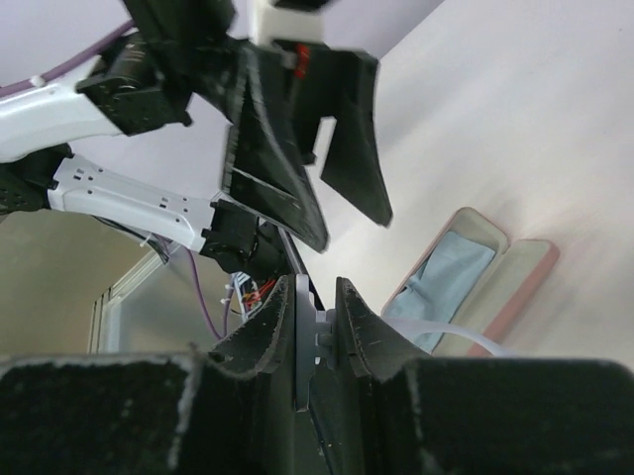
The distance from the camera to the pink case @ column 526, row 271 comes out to 36.6 cm.
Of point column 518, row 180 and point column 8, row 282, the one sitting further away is point column 8, row 282.
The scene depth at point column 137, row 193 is 49.6 cm.
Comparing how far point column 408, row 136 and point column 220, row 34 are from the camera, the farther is point column 408, row 136.
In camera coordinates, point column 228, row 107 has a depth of 28.8 cm.
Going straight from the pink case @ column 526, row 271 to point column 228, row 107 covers 30.4 cm.
